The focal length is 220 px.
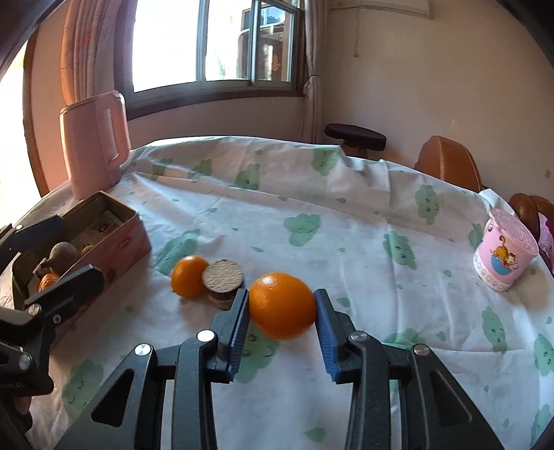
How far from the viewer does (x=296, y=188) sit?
1.032 ft

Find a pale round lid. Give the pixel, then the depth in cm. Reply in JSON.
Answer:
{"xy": [222, 278], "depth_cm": 16.0}

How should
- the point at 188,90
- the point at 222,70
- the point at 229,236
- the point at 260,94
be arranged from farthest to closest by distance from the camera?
the point at 260,94 → the point at 222,70 → the point at 188,90 → the point at 229,236

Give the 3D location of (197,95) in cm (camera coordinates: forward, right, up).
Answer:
(114.2, -51.5, 84.5)

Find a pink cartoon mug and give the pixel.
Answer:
[504,256]

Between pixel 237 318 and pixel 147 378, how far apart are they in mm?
49

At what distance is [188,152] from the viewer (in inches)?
14.76

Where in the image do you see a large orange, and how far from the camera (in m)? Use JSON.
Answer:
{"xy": [281, 305], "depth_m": 0.098}

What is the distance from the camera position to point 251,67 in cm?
142.6

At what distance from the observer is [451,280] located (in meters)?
0.190

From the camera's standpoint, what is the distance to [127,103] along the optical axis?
824mm

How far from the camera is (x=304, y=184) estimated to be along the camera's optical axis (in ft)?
1.030

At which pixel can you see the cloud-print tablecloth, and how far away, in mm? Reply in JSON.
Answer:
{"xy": [347, 222], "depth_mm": 274}

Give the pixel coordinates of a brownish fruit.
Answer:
(64,256)

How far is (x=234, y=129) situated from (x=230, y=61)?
58.3 cm

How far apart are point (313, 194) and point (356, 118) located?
7.305 ft

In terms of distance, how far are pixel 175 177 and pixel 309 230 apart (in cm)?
25.5

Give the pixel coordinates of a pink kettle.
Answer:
[93, 140]

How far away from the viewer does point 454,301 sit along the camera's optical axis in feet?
0.543

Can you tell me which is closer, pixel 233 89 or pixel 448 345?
pixel 448 345

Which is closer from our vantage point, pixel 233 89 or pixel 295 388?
pixel 295 388

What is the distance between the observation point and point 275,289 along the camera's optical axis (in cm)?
10.4

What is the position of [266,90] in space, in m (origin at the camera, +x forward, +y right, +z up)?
(1.593, -0.093, 1.163)
